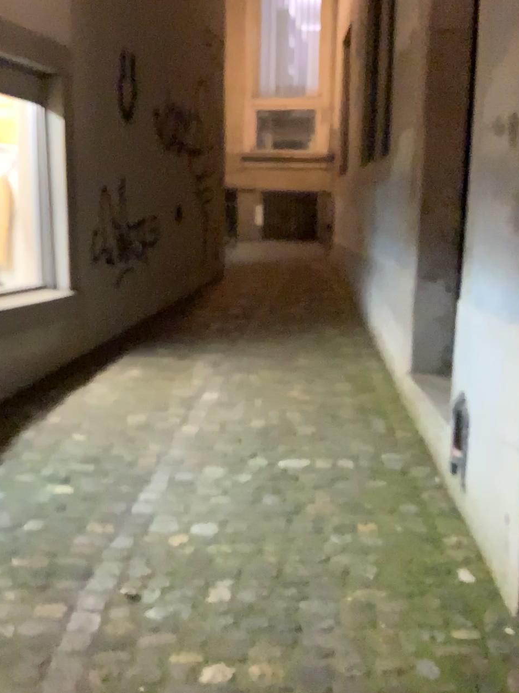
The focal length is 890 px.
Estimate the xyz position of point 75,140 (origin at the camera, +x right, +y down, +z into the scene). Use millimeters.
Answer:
(-988, -1104, 4879)

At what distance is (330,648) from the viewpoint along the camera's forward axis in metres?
2.28

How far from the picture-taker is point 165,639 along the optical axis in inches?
91.7

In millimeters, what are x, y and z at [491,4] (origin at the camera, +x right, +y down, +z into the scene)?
(710, -1044, 2723)

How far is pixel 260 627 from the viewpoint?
2383 mm

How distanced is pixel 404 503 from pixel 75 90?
117 inches

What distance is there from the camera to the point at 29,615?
2.44 meters

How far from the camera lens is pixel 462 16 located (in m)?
3.97

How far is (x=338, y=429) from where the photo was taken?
397 centimetres

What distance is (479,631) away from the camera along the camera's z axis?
91.8 inches

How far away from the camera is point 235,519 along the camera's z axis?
10.0ft

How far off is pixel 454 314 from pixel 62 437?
1857mm

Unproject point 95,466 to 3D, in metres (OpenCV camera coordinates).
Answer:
(-0.64, 0.47, 3.52)

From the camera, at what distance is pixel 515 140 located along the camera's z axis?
2.55 metres
